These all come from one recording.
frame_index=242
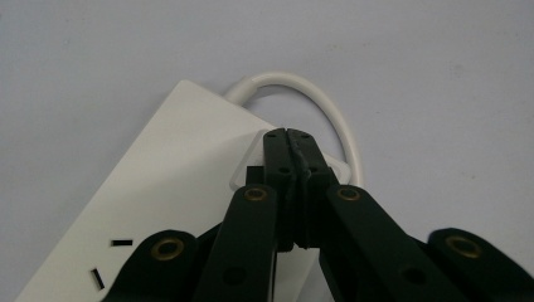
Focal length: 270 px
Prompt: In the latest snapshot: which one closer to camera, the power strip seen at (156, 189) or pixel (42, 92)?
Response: The power strip seen at (156, 189) is nearer the lens.

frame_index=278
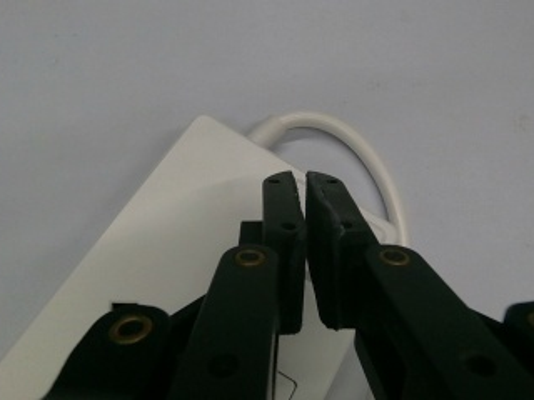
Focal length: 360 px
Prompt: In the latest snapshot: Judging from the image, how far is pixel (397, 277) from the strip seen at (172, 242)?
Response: Close to 7.5 centimeters.

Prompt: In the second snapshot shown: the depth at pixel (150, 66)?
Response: 16.7 centimeters from the camera.

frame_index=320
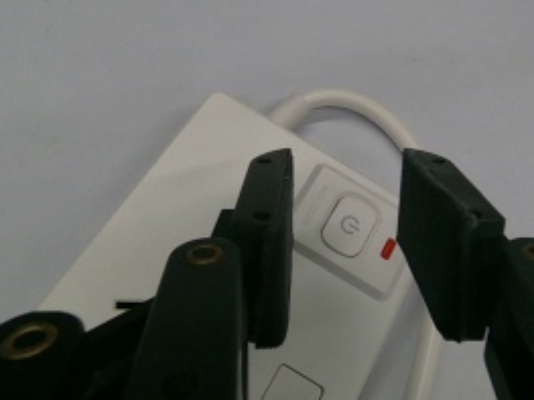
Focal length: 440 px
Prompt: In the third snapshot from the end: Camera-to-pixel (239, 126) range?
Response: Looks like 11.6 centimeters.

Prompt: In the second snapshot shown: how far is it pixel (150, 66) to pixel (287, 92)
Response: Close to 6.4 centimeters.

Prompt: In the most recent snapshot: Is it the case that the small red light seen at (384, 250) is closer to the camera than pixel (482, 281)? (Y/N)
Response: N

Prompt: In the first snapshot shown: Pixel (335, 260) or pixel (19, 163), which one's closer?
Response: That's pixel (335, 260).

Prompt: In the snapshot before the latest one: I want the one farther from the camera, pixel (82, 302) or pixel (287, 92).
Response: I'd go with pixel (287, 92).

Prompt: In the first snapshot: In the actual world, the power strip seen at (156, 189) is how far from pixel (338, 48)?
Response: They're about 12.7 centimeters apart.

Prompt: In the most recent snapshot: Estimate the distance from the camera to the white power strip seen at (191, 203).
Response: Roughly 13.4 centimeters.

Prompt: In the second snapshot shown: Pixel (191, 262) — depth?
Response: It's 11.6 centimeters away.

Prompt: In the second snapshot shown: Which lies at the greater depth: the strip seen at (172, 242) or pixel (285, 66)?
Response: It's pixel (285, 66).

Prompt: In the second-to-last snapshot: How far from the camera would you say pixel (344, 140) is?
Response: 16.0 centimeters, roughly.

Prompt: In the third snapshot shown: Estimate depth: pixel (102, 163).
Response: Looks like 16.3 centimeters.

